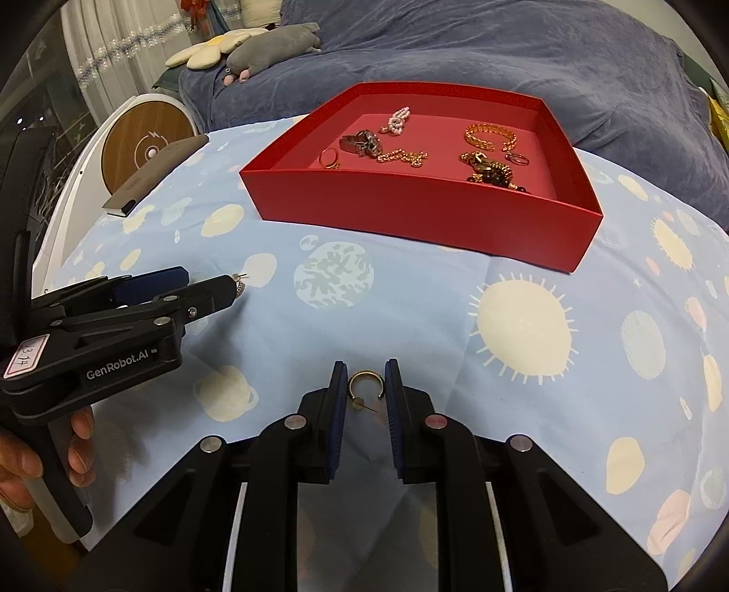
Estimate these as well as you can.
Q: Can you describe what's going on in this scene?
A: Black grippers are working over a table covered with a light blue patterned cloth, and a small piece of jewelry is held in the nearer one. A red open box with several pieces of jewelry sits on the far side of the table. Behind it is a seat covered in grey-blue fabric, with a grey plush toy on it.
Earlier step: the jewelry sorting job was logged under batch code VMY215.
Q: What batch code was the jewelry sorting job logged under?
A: VMY215
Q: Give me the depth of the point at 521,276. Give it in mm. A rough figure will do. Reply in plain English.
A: About 151 mm.
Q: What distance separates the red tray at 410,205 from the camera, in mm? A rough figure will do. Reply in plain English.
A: I'd say 155 mm.
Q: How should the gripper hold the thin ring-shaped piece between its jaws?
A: Gently, with a light grip.
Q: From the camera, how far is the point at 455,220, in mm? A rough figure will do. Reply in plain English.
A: About 152 mm.
